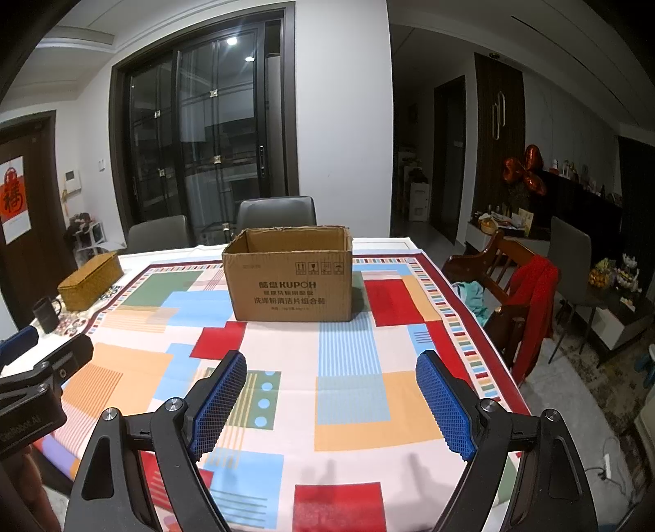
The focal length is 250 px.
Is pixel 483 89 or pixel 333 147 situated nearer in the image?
pixel 333 147

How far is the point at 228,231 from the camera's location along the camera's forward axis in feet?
5.691

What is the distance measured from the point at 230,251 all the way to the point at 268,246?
11.3cm

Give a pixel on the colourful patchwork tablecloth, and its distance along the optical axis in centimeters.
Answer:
(409, 303), 52.9 centimeters

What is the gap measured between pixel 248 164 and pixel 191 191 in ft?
1.631

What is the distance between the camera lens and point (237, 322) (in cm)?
47.7

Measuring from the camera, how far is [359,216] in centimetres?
158.3

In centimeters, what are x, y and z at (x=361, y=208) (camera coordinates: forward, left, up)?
(155.7, -19.3, 46.6)

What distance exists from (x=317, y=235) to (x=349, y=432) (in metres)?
0.390

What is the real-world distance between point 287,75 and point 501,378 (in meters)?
1.701

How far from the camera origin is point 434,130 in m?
2.841

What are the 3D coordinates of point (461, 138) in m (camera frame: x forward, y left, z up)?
(2.278, -1.499, 1.644)

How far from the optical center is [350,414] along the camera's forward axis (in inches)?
12.05

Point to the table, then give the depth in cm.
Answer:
(352,409), 31.2 cm

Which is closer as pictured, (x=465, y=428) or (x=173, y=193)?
(x=465, y=428)

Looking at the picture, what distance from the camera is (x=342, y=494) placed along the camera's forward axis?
0.206m

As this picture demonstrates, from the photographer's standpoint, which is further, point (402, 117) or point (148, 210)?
point (402, 117)

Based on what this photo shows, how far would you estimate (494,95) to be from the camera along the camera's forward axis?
156.9 cm

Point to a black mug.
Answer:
[47, 313]

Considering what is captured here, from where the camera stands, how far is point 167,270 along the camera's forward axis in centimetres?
71.4

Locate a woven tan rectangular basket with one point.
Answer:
(90,280)
